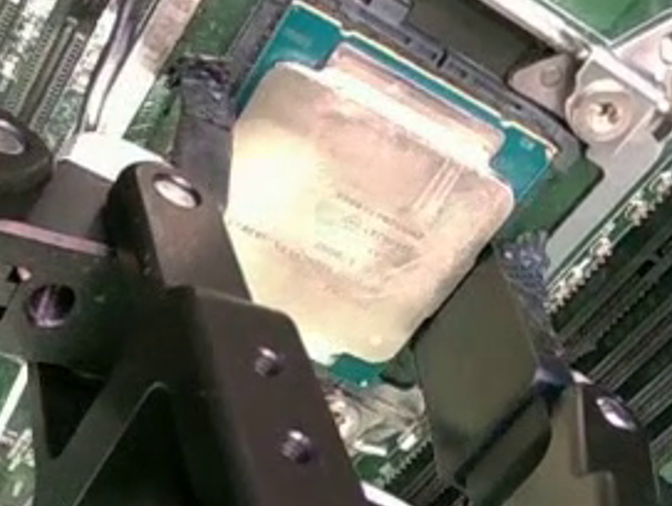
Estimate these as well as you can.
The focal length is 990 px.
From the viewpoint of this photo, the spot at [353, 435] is 178 mm away.
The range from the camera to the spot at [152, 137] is 147 mm.
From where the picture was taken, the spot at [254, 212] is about 146 mm away.
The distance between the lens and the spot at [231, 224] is 147 mm.
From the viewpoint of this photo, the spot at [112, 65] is 140 mm away.
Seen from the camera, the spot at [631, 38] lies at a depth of 141 mm.
